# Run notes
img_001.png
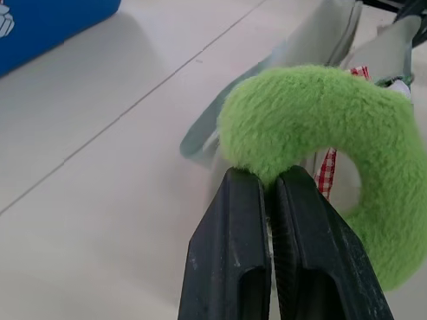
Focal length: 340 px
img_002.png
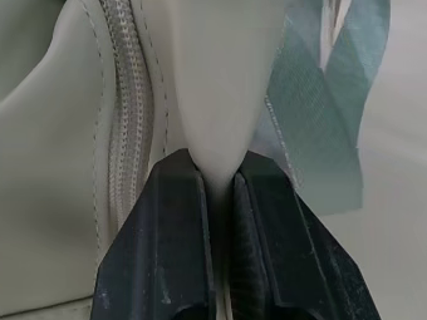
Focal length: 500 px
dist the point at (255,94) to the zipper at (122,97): 0.030 m
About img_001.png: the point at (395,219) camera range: 0.083 m
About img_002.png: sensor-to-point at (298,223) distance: 0.072 m
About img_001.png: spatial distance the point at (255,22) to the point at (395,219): 0.533 m
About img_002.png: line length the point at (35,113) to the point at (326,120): 0.068 m
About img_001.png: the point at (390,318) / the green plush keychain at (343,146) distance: 0.043 m
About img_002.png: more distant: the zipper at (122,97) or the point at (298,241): the zipper at (122,97)
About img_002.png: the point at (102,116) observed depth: 0.102 m
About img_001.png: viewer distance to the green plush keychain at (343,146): 0.085 m
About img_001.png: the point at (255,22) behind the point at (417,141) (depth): 0.475 m
